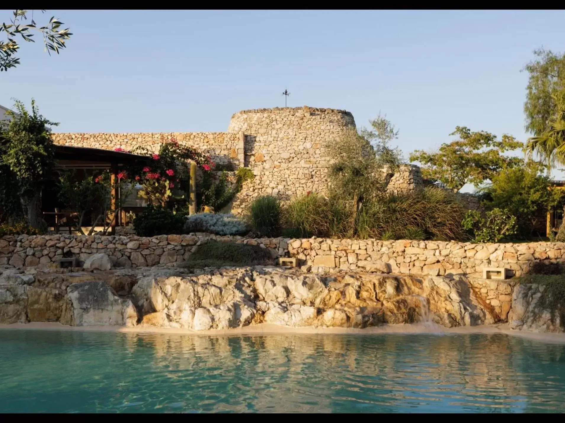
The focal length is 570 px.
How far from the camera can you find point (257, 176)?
2710 cm

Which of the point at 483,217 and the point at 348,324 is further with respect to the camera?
the point at 483,217

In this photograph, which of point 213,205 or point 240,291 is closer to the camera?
point 240,291

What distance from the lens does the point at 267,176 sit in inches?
1076

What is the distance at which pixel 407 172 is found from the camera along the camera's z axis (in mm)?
25485

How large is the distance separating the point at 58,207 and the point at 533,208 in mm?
18242

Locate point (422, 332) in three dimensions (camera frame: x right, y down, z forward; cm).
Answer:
(296, 256, 1224)

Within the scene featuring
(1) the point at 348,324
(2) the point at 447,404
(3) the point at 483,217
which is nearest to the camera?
(2) the point at 447,404

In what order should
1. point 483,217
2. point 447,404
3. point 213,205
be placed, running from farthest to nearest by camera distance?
point 213,205 > point 483,217 > point 447,404

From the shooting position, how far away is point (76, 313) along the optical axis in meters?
12.1

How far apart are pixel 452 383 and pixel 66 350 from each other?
6456 millimetres

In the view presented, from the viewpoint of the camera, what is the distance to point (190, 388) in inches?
314

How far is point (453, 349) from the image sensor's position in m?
10.6

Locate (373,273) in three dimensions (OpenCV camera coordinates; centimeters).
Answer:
(224, 154, 1418)

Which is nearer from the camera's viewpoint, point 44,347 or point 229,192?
point 44,347

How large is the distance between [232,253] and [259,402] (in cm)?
803

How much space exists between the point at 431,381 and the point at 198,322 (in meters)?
5.20

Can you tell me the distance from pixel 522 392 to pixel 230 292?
6457 millimetres

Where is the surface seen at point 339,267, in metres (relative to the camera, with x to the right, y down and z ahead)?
(1.58, 1.55, 15.84)

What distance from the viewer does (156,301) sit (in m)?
12.4

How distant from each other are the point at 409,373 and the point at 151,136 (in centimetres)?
2219

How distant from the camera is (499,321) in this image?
13.2 m

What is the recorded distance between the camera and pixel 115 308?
12148 mm
